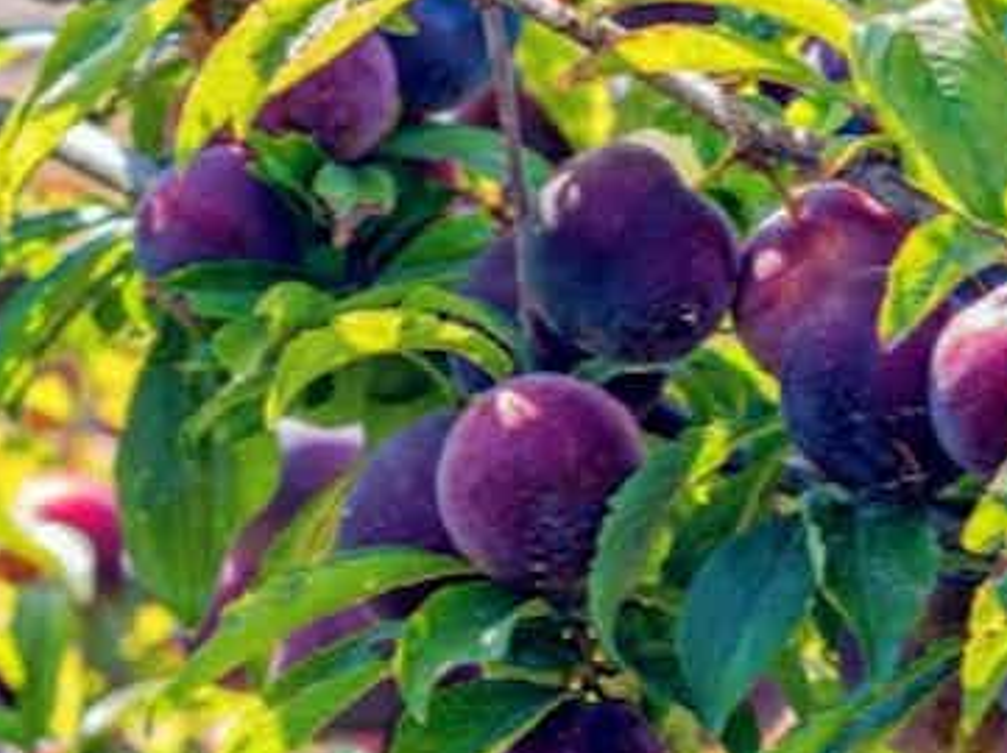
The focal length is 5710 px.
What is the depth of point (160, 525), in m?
1.19
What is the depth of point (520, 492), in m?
1.01
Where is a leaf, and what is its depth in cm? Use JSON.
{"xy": [743, 614], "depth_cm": 98.4}
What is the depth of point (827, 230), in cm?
102.5
